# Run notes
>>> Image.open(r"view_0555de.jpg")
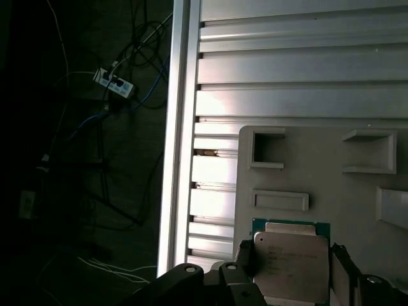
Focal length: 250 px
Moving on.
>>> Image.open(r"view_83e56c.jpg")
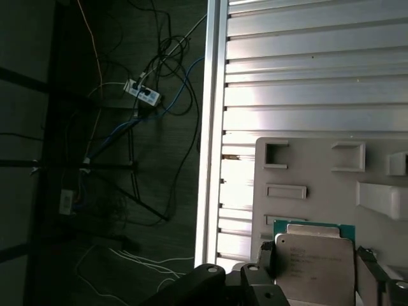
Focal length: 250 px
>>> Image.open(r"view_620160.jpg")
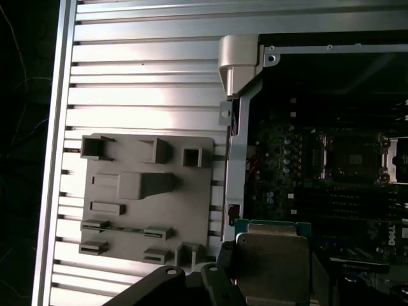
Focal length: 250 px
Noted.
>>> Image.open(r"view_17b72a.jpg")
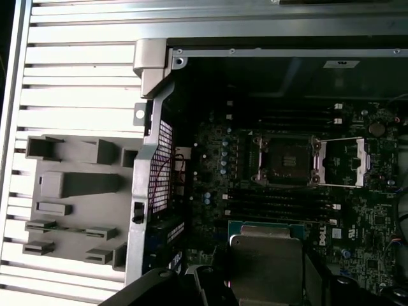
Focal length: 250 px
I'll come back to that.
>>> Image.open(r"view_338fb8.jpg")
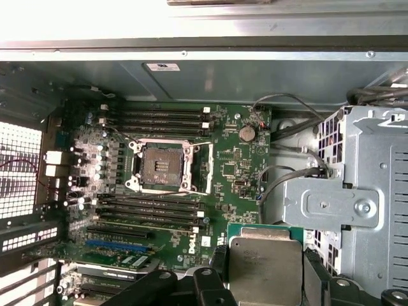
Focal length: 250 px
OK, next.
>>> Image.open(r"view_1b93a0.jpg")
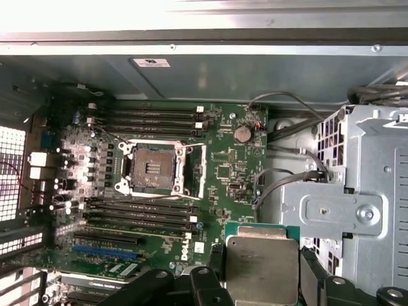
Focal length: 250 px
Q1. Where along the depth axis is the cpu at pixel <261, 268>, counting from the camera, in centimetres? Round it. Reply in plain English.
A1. 15 cm or so.

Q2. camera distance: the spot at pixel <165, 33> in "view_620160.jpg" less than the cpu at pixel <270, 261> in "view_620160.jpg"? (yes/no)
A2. no

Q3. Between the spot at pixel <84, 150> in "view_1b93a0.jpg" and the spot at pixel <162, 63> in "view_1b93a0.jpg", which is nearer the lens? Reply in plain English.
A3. The nearer one is the spot at pixel <162, 63> in "view_1b93a0.jpg".

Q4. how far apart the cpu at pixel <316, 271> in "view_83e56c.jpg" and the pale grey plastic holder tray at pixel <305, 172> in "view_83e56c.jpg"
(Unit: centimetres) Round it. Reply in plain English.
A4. That's roughly 22 cm.

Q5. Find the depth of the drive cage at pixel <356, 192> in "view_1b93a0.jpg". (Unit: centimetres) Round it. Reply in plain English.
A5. 22 cm from the camera.

